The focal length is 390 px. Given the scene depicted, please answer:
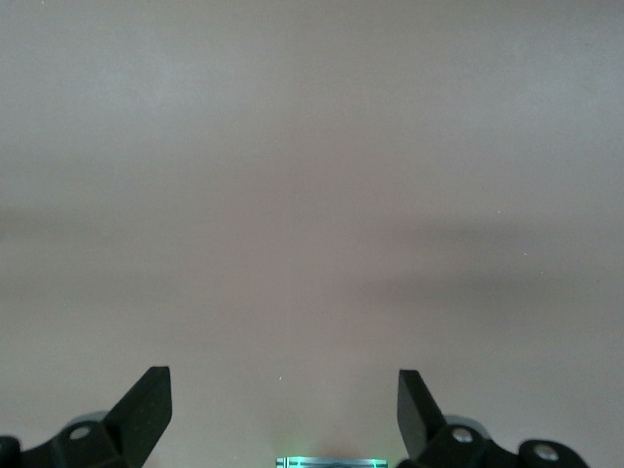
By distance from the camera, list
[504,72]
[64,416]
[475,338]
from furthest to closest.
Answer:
[64,416]
[475,338]
[504,72]

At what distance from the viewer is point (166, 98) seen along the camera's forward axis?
1.716 ft

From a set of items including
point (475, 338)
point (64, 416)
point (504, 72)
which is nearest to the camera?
point (504, 72)

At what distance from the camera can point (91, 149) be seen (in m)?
0.54

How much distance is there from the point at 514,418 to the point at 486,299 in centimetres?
21.9

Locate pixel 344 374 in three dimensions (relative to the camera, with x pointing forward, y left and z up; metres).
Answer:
(0.614, -0.052, -0.224)

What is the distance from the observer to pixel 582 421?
2.048ft

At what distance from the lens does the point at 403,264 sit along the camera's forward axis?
571mm

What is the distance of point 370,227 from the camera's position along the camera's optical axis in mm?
559

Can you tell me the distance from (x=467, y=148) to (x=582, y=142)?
15.9cm

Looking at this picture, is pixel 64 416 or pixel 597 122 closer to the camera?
pixel 597 122

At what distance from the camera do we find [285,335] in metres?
0.60

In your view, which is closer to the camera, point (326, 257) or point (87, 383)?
point (326, 257)

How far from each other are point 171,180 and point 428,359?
47.3 cm

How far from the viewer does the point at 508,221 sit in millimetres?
554

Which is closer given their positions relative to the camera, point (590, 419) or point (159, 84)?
point (159, 84)

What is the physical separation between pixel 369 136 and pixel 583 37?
0.988 ft

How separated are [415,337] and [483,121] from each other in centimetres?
33.0

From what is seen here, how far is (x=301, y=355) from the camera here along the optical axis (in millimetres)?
607

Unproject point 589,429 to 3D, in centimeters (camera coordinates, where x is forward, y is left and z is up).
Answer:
(62.8, -45.7, -32.2)

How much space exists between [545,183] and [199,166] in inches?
19.20

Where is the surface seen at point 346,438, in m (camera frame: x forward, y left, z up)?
(0.641, -0.058, -0.342)

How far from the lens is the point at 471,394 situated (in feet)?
2.02
